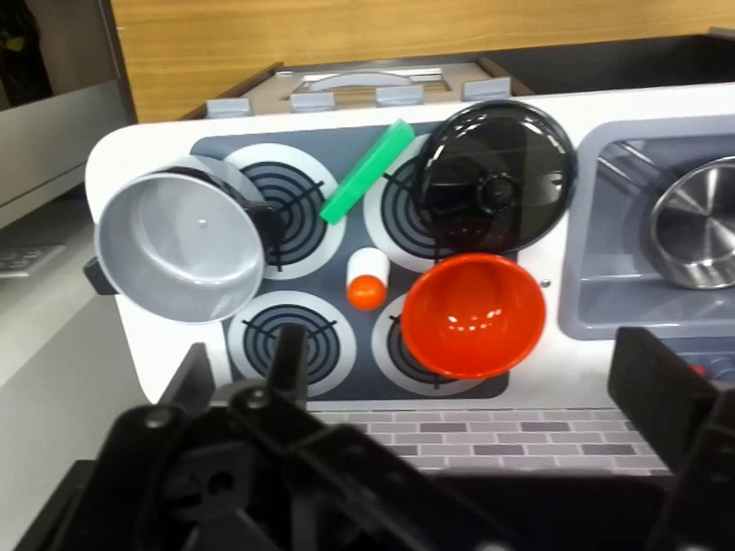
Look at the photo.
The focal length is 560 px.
Give an estimate of the distance between the red bowl near 472,317 and the steel pan near 725,221.
Answer: The real-world distance between the red bowl near 472,317 and the steel pan near 725,221 is approximately 24.5 centimeters.
Give an estimate of the distance between the sink near 680,313 and the lid near 472,169.
Answer: The real-world distance between the sink near 680,313 and the lid near 472,169 is approximately 24.3 centimeters.
Give an estimate of the distance between the point at 625,389 and the pot near 181,249.
Answer: The real-world distance between the point at 625,389 and the pot near 181,249 is approximately 40.5 centimeters.
Give an estimate of the distance between the point at 173,474 and the point at 479,229.
Answer: The real-world distance between the point at 173,474 and the point at 479,229 is approximately 37.5 centimeters.
Give an estimate of the distance between the point at 517,275 and the point at 47,248.
Answer: The real-world distance between the point at 517,275 and the point at 47,248 is approximately 98.6 centimeters.
Give an estimate of the distance between the point at 324,132 and the point at 239,208.
Answer: The real-world distance between the point at 324,132 and the point at 239,208 is approximately 8.9 centimeters.
Estimate the camera's range to the sink near 680,313.
Answer: From the viewpoint of this photo, the sink near 680,313 is 50.5 centimeters away.
